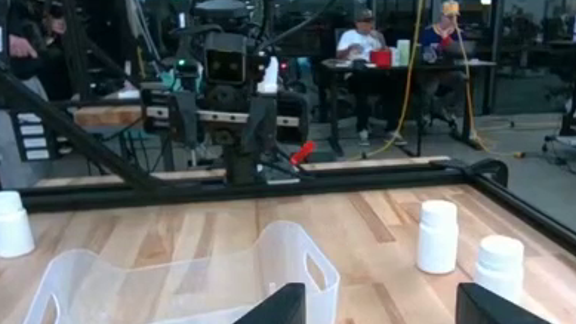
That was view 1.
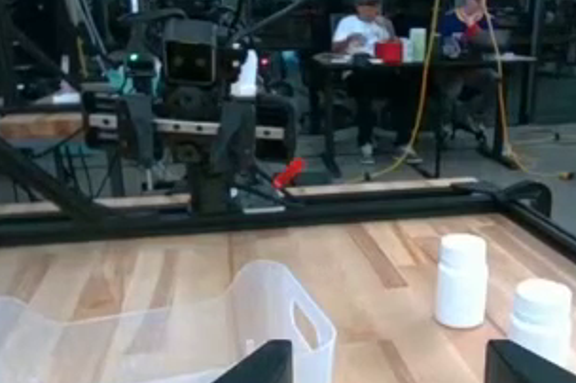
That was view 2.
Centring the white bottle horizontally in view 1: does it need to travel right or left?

left

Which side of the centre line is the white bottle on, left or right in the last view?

right

